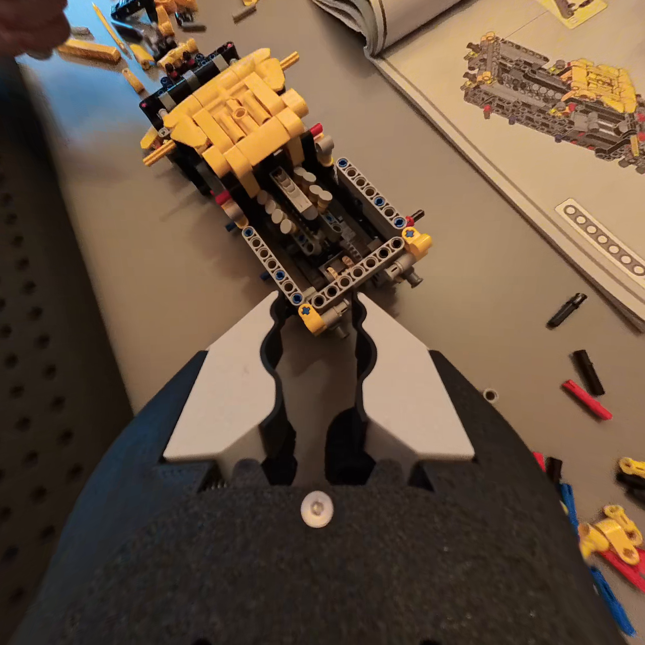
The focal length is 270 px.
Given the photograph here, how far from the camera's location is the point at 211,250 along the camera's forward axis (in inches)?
7.78

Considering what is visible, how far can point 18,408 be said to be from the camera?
0.167 m

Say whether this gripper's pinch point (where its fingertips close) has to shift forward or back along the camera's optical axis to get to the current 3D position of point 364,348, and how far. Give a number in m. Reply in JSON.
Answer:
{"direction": "back", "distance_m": 0.049}

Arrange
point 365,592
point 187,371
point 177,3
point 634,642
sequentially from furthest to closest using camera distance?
point 177,3, point 634,642, point 187,371, point 365,592

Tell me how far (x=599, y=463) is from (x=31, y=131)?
471 mm

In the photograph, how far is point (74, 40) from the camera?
26.1cm

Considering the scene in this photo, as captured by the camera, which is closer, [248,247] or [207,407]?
[207,407]

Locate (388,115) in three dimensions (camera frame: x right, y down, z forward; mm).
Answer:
(49, -155, 202)

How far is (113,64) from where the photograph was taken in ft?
0.846

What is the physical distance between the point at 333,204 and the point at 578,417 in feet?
0.588

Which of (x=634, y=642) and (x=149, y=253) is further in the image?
(x=149, y=253)

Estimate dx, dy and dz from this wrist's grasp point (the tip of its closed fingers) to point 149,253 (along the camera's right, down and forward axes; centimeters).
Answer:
(-12.9, -3.7, 5.2)

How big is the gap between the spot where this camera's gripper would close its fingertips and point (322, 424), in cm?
7.6

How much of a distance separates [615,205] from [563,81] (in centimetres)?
9.8

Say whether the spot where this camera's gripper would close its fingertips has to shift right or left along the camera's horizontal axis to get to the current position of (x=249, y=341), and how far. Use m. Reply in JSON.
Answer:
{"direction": "left", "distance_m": 0.026}

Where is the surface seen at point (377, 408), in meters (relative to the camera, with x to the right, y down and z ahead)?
(0.015, 0.023, 0.073)

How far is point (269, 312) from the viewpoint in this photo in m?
0.114

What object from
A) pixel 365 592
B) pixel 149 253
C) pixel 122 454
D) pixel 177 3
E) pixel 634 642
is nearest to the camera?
pixel 365 592

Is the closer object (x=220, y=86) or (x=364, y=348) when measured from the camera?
(x=364, y=348)

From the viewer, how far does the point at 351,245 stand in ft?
0.499

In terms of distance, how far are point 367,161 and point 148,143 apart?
171 millimetres

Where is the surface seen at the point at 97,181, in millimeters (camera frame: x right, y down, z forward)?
(-189, -118, 227)

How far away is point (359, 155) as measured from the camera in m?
0.198

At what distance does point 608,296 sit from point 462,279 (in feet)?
0.254

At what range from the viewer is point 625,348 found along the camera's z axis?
0.147 metres

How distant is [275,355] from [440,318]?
0.109 metres

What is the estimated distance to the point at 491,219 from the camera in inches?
6.84
